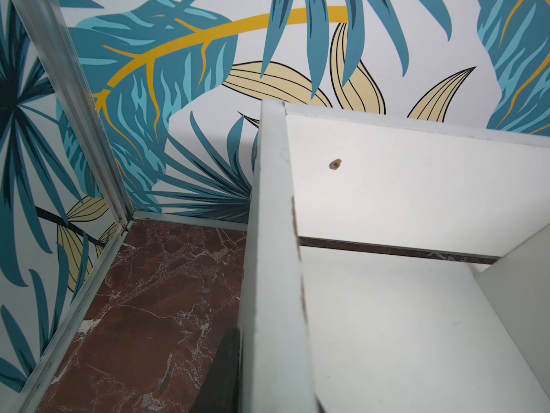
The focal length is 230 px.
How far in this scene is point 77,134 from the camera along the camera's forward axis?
1.169 feet

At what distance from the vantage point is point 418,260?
211 millimetres

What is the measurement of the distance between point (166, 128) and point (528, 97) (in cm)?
57.1

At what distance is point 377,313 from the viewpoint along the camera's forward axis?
6.74 inches

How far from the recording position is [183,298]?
0.394 m

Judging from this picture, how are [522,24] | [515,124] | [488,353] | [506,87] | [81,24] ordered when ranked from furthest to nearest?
[515,124]
[506,87]
[522,24]
[81,24]
[488,353]

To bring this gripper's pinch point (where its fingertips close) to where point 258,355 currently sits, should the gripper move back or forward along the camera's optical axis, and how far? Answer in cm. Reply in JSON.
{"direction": "back", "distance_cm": 5.3}

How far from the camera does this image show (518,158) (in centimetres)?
13.0

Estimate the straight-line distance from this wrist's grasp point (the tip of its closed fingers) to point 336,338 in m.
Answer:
0.082

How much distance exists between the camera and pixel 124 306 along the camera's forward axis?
14.38 inches

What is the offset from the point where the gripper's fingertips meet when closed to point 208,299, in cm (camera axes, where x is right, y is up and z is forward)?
(-11.0, -10.5, 30.6)

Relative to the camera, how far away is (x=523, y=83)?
1.208 feet

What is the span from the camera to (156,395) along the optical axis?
30.3cm

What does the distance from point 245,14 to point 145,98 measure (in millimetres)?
193

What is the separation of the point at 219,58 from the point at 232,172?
190 millimetres

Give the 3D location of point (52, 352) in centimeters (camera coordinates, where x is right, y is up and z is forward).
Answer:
(-35.8, -21.9, 33.8)

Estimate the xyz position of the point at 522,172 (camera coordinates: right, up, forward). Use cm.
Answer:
(13.2, 1.7, 13.6)

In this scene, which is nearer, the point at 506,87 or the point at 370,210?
the point at 370,210

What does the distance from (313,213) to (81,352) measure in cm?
40.2

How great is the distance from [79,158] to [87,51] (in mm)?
164

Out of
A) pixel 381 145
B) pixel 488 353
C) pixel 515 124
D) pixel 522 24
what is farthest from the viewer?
pixel 515 124

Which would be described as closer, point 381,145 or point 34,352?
point 381,145

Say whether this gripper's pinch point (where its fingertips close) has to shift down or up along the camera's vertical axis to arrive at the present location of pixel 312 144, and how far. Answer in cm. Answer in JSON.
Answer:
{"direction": "up", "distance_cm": 7.9}

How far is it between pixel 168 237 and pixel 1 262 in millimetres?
240

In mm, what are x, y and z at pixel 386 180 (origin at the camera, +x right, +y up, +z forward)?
(61, 13, 135)

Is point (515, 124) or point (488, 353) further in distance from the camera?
point (515, 124)

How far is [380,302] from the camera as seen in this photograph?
0.178 meters
